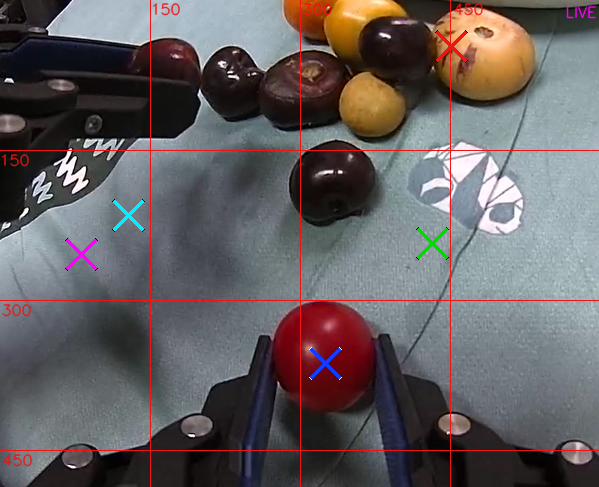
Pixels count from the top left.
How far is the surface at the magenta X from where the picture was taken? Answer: 196 mm
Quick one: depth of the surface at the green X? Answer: 141 mm
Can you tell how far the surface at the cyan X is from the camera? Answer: 195 mm
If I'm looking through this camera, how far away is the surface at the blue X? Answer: 102 mm
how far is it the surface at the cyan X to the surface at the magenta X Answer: 35 mm
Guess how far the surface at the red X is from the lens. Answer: 141 mm
